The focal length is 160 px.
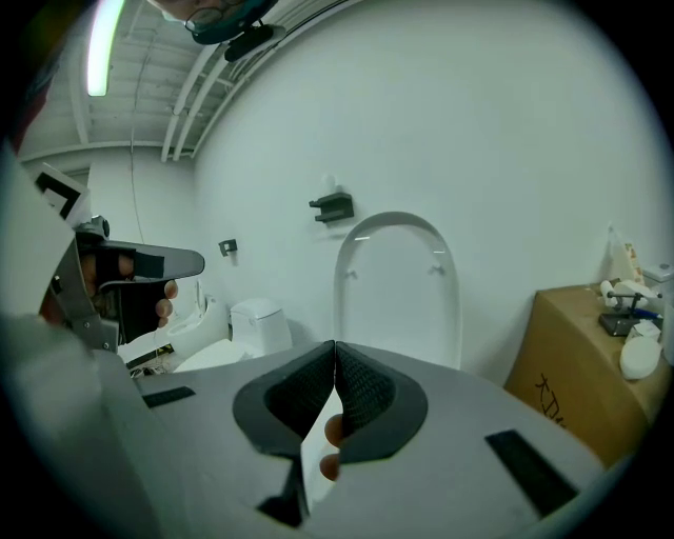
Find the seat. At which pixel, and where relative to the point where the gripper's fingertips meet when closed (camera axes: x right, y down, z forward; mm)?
[398,284], offset (188, 4, 339)

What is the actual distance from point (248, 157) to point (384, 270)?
1.252 metres

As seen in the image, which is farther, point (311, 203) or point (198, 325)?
point (198, 325)

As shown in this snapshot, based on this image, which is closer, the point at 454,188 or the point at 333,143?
the point at 454,188

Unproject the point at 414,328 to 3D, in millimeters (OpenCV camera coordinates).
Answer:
(229, 188, 423)

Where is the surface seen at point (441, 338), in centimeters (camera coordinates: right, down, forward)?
(30.2, 21.1, 38.4)

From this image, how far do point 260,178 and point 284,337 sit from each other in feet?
3.327

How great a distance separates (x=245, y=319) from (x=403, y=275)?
0.842 m

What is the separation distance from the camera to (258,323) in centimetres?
71.8

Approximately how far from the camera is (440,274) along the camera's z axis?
0.388 metres

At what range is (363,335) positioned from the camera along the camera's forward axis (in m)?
0.495

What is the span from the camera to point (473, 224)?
0.444 m

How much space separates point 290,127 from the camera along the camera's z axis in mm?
729

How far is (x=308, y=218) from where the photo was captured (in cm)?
80.2

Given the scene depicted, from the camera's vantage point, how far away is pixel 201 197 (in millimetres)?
1530

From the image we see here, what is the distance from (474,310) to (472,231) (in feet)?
0.988

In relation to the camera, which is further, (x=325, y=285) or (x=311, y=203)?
(x=325, y=285)

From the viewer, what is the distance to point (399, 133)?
19.23 inches
